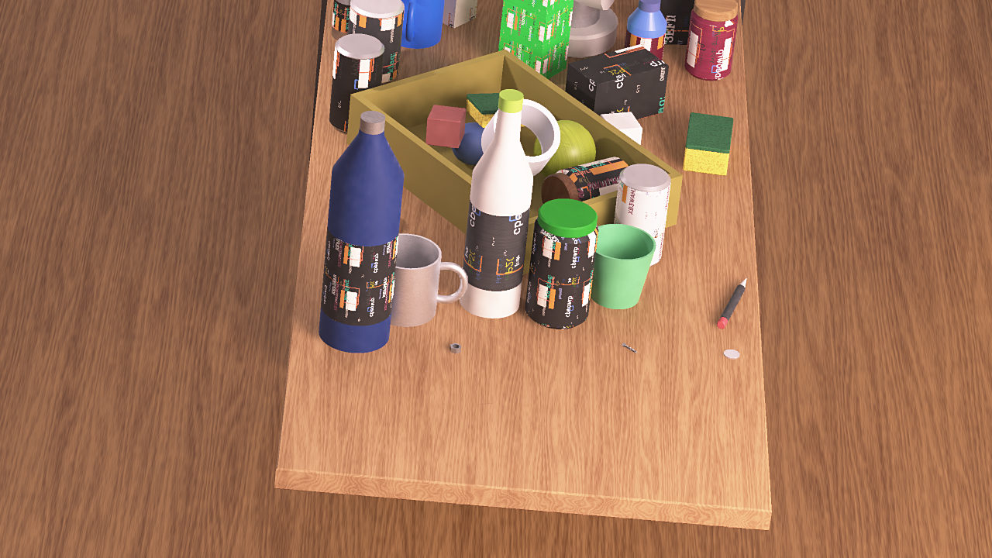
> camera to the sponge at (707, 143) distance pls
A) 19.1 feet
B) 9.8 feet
A
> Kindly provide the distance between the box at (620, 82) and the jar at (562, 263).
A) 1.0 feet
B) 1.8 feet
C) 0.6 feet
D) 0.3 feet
B
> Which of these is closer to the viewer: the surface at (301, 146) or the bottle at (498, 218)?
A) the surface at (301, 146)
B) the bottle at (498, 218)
B
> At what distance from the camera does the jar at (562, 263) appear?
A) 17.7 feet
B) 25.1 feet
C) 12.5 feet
A
